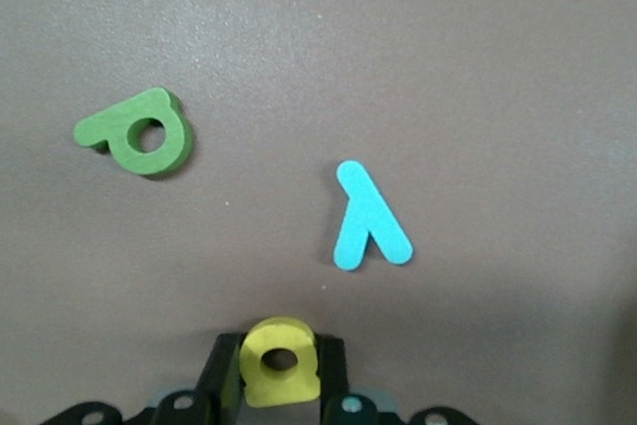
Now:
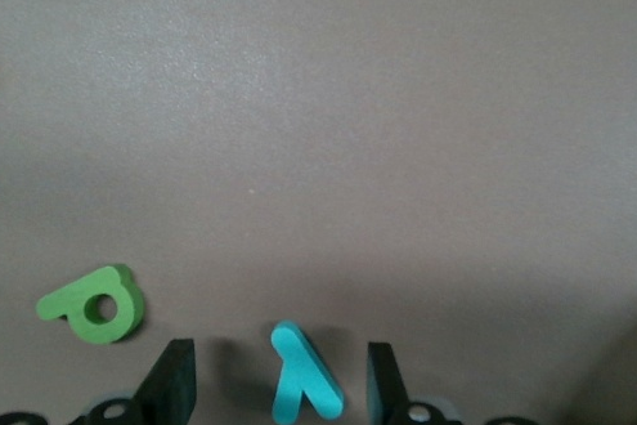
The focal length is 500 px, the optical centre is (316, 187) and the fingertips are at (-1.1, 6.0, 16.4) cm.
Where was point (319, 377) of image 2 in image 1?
[387, 215]
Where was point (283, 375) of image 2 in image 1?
[348, 214]
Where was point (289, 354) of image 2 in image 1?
[356, 189]
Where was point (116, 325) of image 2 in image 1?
[163, 153]
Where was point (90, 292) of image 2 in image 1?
[135, 116]
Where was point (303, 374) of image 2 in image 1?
[369, 212]
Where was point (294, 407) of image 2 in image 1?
[358, 251]
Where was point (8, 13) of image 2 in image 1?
out of view
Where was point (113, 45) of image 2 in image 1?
out of view
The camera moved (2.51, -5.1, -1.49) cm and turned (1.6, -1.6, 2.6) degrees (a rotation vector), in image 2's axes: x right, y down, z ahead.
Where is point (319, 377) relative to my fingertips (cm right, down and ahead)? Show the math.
Match in image 1: (387, 215)
Lens distortion: small
Without the rotation = (387, 215) rotated by (-1.6, 1.6, -2.6) degrees = (403, 226)
Parallax in y = 226 - 377 = -151 px
Pixels from centre = 226 - 187 = 39 px
Depth = (focal length · move down - pixels from centre · move ahead) / parallax = (500 · (-5.1) - 39 · (-1.49)) / (-151) = (-2550 - (-58.11)) / (-151) = -2491.89 / (-151) = 16.5 cm
Right of the camera = (x - centre x) · depth / focal length = (319 - 316) · 16.5 / 500 = 0.1 cm
Down from the camera = (y - centre y) · depth / focal length = (377 - 187) · 16.5 / 500 = 6.3 cm
From the fingertips = (right, down, depth) - fingertips = (0.1, 6.3, 16.5) - (-1.1, 6.0, 16.4) = (1.2, 0.3, 0.1) cm
Between the fingers? yes
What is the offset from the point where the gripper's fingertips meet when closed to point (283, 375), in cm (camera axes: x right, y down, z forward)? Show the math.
Match in image 1: (348, 214)
Lens distortion: small
Without the rotation = (348, 214) rotated by (-1.6, 1.6, -2.6) degrees = (364, 226)
Parallax in y = 226 - 375 = -149 px
Pixels from centre = 226 - 187 = 39 px
Depth = (focal length · move down - pixels from centre · move ahead) / parallax = (500 · (-5.1) - 39 · (-1.49)) / (-149) = (-2550 - (-58.11)) / (-149) = -2491.89 / (-149) = 16.7 cm
Right of the camera = (x - centre x) · depth / focal length = (283 - 316) · 16.7 / 500 = -1.1 cm
Down from the camera = (y - centre y) · depth / focal length = (375 - 187) · 16.7 / 500 = 6.3 cm
From the fingertips = (right, down, depth) - fingertips = (-1.1, 6.3, 16.7) - (-1.1, 6.0, 16.4) = (0.0, 0.3, 0.3) cm
Between the fingers? yes
